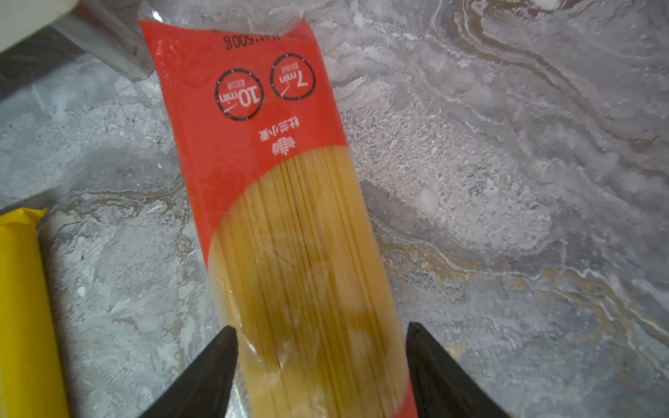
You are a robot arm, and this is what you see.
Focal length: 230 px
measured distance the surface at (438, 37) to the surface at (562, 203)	4.2 inches.
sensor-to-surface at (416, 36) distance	5.3 inches.
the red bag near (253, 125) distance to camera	4.2 inches.
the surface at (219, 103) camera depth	4.2 inches.
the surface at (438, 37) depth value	5.2 inches.
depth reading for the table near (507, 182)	4.9 inches.
